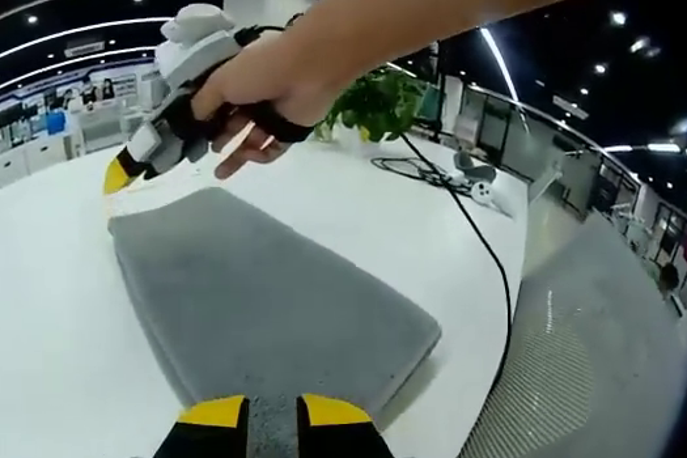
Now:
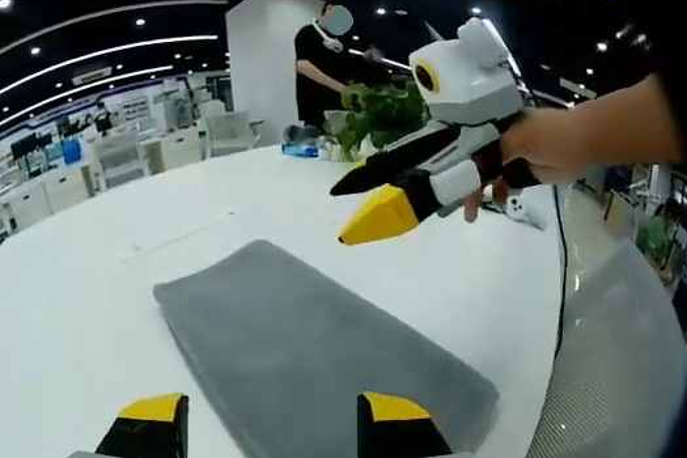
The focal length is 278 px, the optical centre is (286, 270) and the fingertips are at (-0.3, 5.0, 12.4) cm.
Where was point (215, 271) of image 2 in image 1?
[169, 211]
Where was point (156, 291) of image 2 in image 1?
[110, 225]
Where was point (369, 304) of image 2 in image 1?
[313, 242]
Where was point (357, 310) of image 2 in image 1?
[300, 246]
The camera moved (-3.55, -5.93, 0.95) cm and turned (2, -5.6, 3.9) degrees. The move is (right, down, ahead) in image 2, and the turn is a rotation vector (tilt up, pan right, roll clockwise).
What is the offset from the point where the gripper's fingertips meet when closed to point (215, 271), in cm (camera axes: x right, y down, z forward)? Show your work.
Same point in image 1: (169, 211)
Lens distortion: too large to triangulate
Depth by eye ≈ 36.1 cm
Right of the camera ≈ -9.5 cm
Down from the camera ≈ 0.1 cm
From the fingertips = (right, down, depth) - fingertips = (-9.5, 0.1, 36.1) - (-0.3, 5.0, 12.4) = (-9.2, -4.9, 23.7) cm
Between the fingers? no
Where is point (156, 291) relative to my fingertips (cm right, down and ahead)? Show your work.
Same point in image 1: (110, 225)
Lens distortion: too large to triangulate
Depth by eye ≈ 33.1 cm
Right of the camera ≈ -16.8 cm
Down from the camera ≈ 2.7 cm
From the fingertips = (right, down, depth) - fingertips = (-16.8, 2.7, 33.1) - (-0.3, 5.0, 12.4) = (-16.5, -2.3, 20.7) cm
Between the fingers? no
